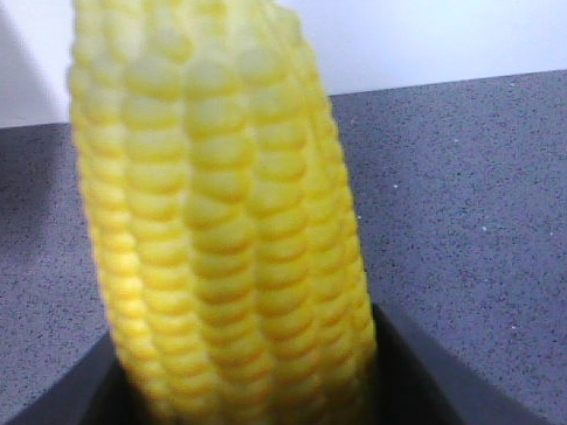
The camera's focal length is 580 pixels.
**Question:** Which of the two, the grey speckled counter @ column 502, row 238 or the corn cob @ column 227, row 238, is further from the camera? Tell me briefly.
**Answer:** The grey speckled counter sits farther back.

**Question:** What depth does the camera see pixel column 209, row 347 at? Tell me briefly.
**Answer:** Pixel column 209, row 347 sits about 86 millimeters away.

**Question:** Of pixel column 382, row 417 and pixel column 78, row 81, which lies nearer to the camera? Tell me briefly.
**Answer:** Closer: pixel column 78, row 81

**Question:** Checking: how far is pixel column 64, row 57 from my camera right now? Tell me briefly.
**Answer:** Depth: 519 millimeters.

**Question:** distance camera pixel column 206, row 353
Tell me briefly.
**Answer:** Around 87 millimeters.

**Question:** Determine whether pixel column 426, row 12 is located at a distance greater than 940 millimeters from the camera. Yes or no?
**Answer:** No

**Question:** Depth estimate for pixel column 373, row 201, please. Tell me briefly.
**Answer:** It's 491 millimeters away.

